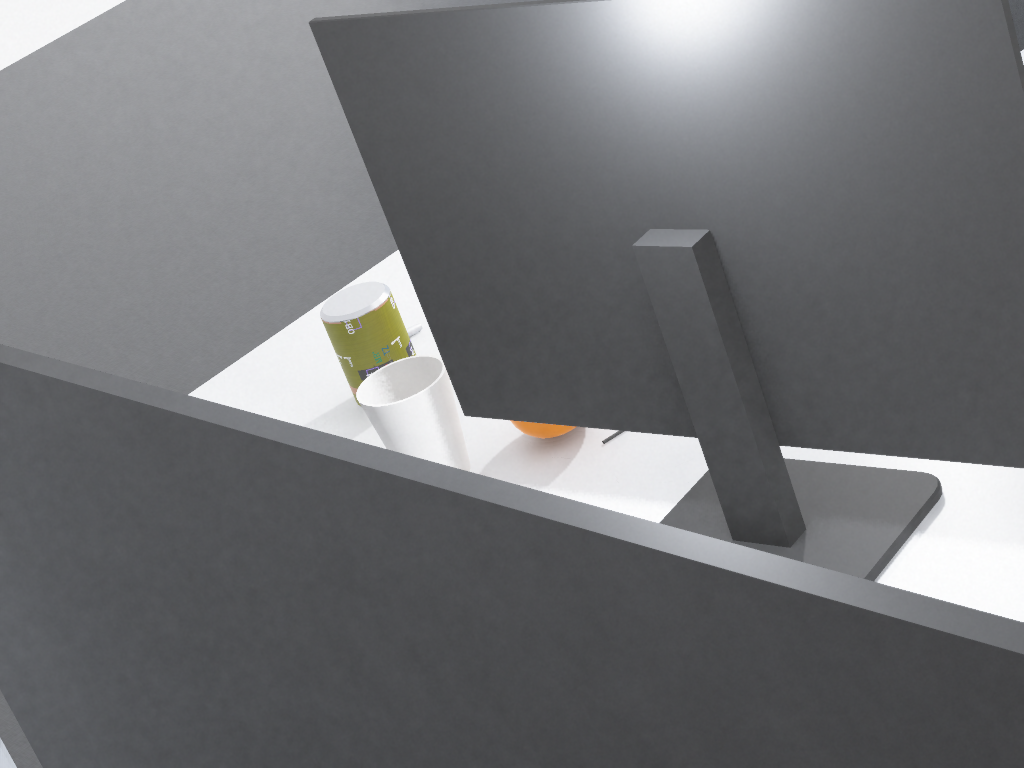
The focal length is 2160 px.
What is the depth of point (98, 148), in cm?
555.6
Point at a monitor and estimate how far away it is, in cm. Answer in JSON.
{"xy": [717, 236], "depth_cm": 157.9}
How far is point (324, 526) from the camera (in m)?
1.46
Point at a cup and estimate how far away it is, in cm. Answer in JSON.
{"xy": [416, 410], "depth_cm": 191.7}
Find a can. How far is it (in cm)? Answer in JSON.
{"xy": [365, 330], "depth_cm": 210.7}
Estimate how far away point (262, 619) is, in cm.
162.9
